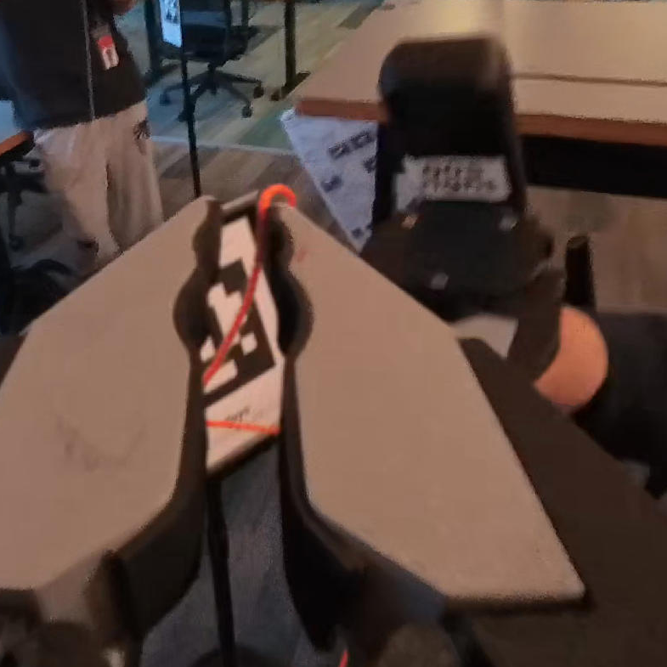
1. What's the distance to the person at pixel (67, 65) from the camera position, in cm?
The camera is 179.9 centimeters from the person at pixel (67, 65).
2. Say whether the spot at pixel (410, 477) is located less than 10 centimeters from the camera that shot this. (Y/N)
Y
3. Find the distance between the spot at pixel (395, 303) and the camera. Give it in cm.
The spot at pixel (395, 303) sits about 10.4 centimeters away.
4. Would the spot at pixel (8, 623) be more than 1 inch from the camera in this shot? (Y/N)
Y
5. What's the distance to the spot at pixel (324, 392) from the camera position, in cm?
Somewhere near 8.8 centimeters.
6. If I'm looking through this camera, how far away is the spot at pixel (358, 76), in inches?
Roughly 44.4 inches from the viewpoint.
